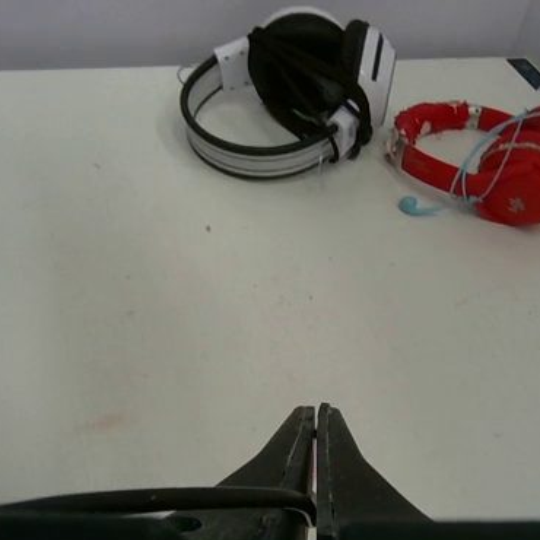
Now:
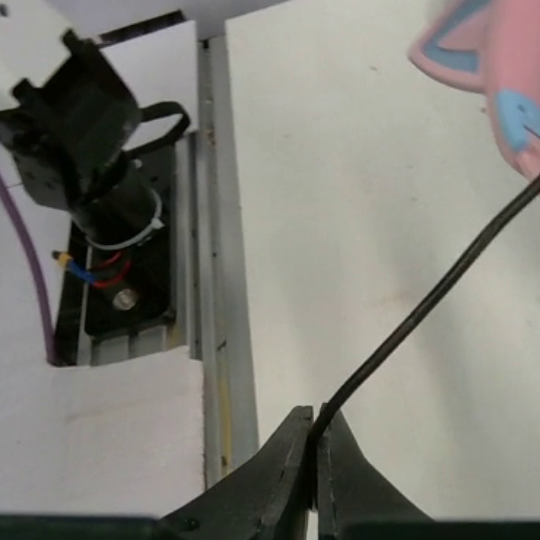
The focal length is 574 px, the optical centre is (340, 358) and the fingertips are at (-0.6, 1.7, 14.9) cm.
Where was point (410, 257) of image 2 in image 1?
[123, 377]
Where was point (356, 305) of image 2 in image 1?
[56, 430]
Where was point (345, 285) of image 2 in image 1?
[43, 405]
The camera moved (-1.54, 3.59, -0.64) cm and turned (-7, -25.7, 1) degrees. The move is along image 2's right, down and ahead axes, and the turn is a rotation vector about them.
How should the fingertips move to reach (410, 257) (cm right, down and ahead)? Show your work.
Same point in image 1: (123, 377)
Lens distortion: small
Without the rotation = (123, 377) rotated by (7, 25.7, -1) degrees = (390, 308)
Shift in y = 308 - 257 = 51 px
Pixels from centre = 308 - 358 = -50 px
Depth = (focal length * move down - pixels from centre * move ahead) / shift = (574 * 3.59 - (-50) * (-0.64)) / 51 = (2060.66 - 32) / 51 = 2028.66 / 51 = 39.8 cm
Right of the camera = (x - centre x) * depth / focal length = (410 - 340) * 39.8 / 574 = 4.9 cm
Down from the camera = (y - centre y) * depth / focal length = (257 - 358) * 39.8 / 574 = -7.0 cm
Offset = (right, down, depth) - fingertips = (4.9, -7.0, 39.8) - (-0.6, 1.7, 14.9) = (5.5, -8.7, 24.9) cm
Between the fingers? no
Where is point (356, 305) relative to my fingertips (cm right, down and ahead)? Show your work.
Same point in image 1: (56, 430)
Lens distortion: small
Without the rotation = (56, 430) rotated by (7, 25.7, -1) degrees = (335, 357)
Shift in y = 357 - 305 = 52 px
Pixels from centre = 357 - 358 = -1 px
Depth = (focal length * move down - pixels from centre * move ahead) / shift = (574 * 3.59 - (-1) * (-0.64)) / 52 = (2060.66 - 0.64) / 52 = 2060.02 / 52 = 39.6 cm
Right of the camera = (x - centre x) * depth / focal length = (356 - 340) * 39.6 / 574 = 1.1 cm
Down from the camera = (y - centre y) * depth / focal length = (305 - 358) * 39.6 / 574 = -3.7 cm
Offset = (right, down, depth) - fingertips = (1.1, -3.7, 39.6) - (-0.6, 1.7, 14.9) = (1.7, -5.4, 24.7) cm
Between the fingers? no
